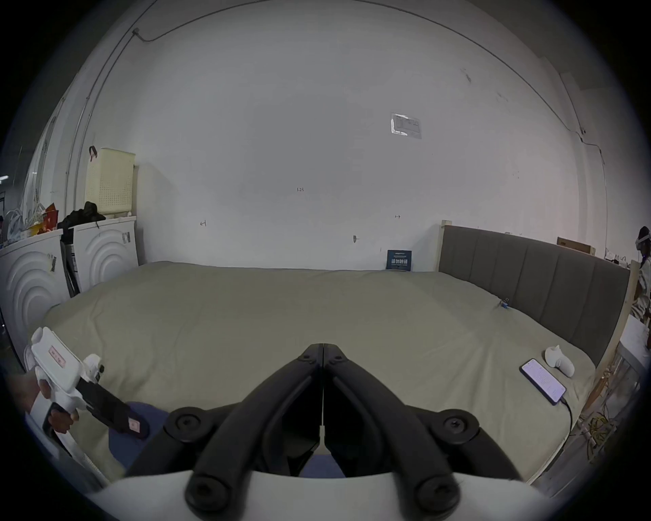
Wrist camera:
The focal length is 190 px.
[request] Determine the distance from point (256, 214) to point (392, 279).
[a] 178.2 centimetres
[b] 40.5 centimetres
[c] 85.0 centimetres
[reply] [c] 85.0 centimetres
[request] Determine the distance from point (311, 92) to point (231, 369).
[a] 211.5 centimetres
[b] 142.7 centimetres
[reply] [b] 142.7 centimetres
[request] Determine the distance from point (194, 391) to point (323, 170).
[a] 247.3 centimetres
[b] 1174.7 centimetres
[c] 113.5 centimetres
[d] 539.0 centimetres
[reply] [c] 113.5 centimetres
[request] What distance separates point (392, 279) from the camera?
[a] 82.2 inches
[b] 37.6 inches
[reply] [b] 37.6 inches
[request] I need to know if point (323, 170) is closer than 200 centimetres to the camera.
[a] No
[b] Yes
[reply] [b] Yes
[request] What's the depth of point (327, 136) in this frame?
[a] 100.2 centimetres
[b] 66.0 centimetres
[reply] [a] 100.2 centimetres
